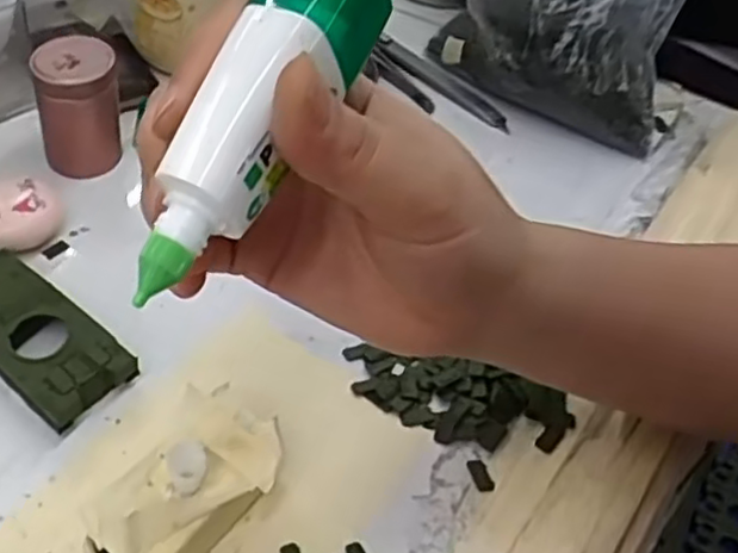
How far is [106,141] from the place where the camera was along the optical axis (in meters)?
0.435

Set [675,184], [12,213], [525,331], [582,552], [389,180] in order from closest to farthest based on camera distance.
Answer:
1. [389,180]
2. [525,331]
3. [582,552]
4. [12,213]
5. [675,184]

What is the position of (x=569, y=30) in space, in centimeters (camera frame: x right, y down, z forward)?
(10.7, -13.8, 49.5)

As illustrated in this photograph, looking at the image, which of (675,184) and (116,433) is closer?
(116,433)

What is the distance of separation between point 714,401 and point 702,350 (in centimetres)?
3.0

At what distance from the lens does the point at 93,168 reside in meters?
0.441

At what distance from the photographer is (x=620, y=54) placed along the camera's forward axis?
48.9 cm

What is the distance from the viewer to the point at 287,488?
0.332 meters

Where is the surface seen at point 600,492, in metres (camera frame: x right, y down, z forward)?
(0.091, 0.089, 0.356)

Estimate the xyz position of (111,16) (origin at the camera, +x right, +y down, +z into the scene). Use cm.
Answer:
(-17.9, -18.4, 54.5)

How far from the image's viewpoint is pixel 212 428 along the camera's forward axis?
306mm

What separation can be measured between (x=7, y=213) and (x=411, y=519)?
0.243 meters

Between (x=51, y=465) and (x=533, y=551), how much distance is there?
0.196 meters

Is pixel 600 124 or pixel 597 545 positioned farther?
pixel 600 124

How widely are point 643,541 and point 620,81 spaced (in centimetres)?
25.7

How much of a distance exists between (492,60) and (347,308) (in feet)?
0.995

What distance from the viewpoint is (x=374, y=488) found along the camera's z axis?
1.120ft

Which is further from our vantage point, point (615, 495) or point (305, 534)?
point (615, 495)

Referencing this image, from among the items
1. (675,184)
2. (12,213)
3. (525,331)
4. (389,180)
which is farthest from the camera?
(675,184)

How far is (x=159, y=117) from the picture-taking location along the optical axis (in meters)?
0.188

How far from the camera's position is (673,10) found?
1.648 feet

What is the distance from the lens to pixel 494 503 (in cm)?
34.6

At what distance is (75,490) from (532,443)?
0.637 feet
